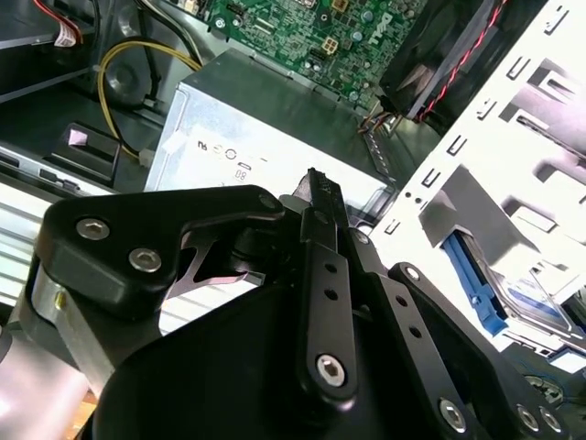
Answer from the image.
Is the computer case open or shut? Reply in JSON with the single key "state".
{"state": "open"}
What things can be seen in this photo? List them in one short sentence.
A black gripper, a green circuit board, a silver metal box, red and yellow wires, a blue plastic bracket and white metal panels are in view.
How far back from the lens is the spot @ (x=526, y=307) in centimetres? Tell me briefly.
30.6 cm from the camera.
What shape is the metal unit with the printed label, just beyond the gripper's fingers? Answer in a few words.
A rectangular box
